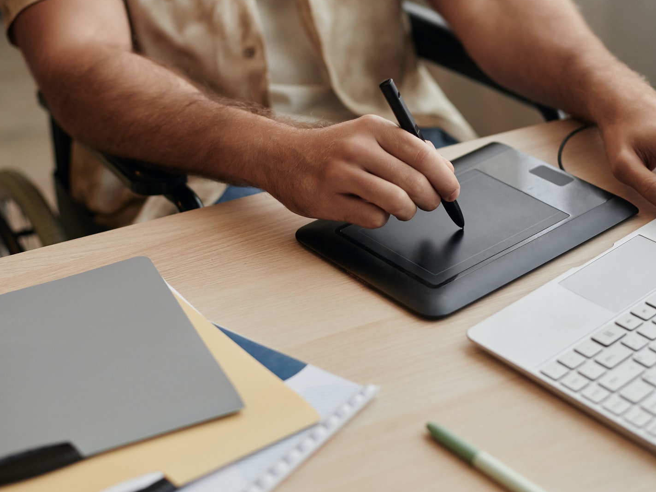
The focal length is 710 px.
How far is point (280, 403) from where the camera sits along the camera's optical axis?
47 centimetres

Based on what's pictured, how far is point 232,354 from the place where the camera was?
52 cm

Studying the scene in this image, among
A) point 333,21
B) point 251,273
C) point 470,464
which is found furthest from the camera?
point 333,21

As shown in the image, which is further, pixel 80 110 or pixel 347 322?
pixel 80 110

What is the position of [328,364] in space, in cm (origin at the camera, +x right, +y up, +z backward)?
(0, -9, -51)

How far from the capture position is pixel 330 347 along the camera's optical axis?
1.74ft

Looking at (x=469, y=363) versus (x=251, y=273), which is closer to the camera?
(x=469, y=363)

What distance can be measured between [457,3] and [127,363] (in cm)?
81

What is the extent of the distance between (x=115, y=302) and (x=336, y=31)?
69 centimetres

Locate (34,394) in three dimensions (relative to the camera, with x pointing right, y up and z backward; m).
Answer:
(-0.19, -0.10, -0.48)

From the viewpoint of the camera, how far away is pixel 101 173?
103 centimetres

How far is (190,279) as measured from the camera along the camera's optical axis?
0.62 m

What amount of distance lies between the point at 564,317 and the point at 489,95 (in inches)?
62.7

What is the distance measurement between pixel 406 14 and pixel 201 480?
3.00 ft

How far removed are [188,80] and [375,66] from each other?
0.36 meters

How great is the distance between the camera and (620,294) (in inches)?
21.1

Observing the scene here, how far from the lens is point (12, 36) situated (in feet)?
3.22

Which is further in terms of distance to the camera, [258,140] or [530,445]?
[258,140]

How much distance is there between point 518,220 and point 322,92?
573mm

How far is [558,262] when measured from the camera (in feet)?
1.95

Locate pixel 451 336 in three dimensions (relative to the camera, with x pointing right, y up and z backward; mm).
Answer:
(93, -68, -531)

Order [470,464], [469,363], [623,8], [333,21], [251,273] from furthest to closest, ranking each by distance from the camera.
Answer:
[623,8] > [333,21] > [251,273] > [469,363] > [470,464]

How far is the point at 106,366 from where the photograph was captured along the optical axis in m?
0.50
